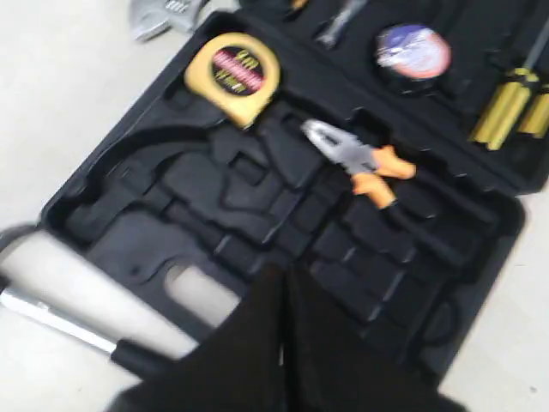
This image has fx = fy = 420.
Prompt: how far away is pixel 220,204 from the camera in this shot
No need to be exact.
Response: 12 in.

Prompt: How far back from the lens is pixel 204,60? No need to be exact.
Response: 12 in.

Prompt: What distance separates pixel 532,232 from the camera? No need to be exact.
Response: 14 in.

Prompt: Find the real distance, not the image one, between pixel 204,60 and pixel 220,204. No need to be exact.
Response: 4 in.

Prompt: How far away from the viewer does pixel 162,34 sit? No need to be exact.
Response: 14 in.

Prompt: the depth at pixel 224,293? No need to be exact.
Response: 12 in.

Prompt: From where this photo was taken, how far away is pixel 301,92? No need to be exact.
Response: 12 in.

